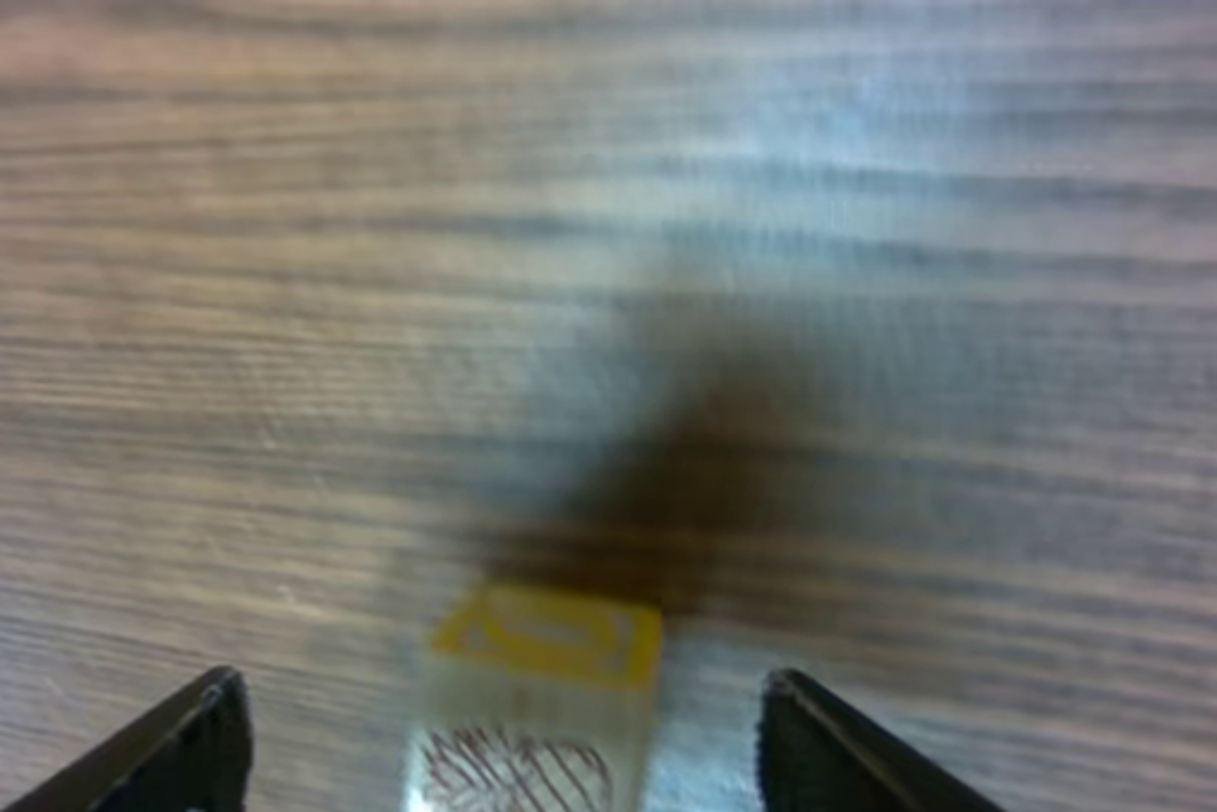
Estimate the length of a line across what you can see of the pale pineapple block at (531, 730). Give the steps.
Physical size ~ 2.9 cm
Endpoints: (419, 719), (647, 742)
Size in the image = sqrt((647 - 419)**2 + (742 - 719)**2) = 229 px
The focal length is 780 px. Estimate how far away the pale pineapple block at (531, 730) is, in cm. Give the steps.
Depth = focal length * physical size / size in the image = 780 * 2.9 / 229 = 9.9 cm
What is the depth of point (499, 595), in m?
0.12
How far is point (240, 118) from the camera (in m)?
0.13
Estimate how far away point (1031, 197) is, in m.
0.10
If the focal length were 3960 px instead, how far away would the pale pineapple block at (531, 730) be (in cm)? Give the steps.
Depth = focal length * physical size / size in the image = 3960 * 2.9 / 229 = 50.1 cm
